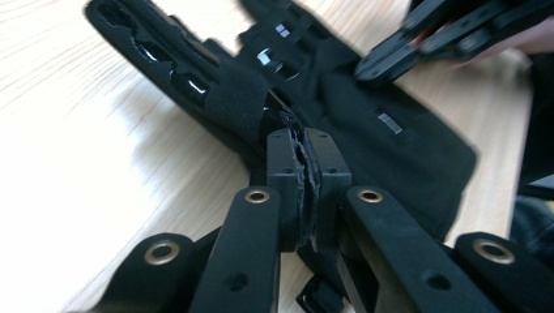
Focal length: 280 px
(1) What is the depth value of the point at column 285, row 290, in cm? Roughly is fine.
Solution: 14 cm
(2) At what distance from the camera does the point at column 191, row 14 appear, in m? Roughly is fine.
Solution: 0.21 m
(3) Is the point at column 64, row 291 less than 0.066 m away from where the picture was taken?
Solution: No
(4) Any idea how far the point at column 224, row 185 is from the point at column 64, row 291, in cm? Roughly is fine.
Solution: 8 cm
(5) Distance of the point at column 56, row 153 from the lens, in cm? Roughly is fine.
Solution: 14 cm
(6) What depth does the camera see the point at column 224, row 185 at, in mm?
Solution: 158 mm
